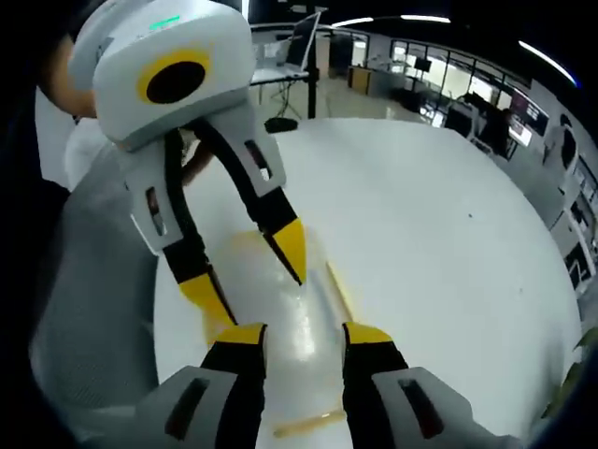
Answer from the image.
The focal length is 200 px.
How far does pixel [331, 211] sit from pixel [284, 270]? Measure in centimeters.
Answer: 12.3 centimeters.
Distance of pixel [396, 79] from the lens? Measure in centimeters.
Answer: 335.0 centimeters.
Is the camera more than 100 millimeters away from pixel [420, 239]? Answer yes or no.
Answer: Yes.
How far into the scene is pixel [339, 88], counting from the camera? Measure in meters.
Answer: 4.161 meters.
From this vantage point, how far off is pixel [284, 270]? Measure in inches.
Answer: 9.8 inches.
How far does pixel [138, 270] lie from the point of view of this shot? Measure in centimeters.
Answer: 22.2 centimeters.
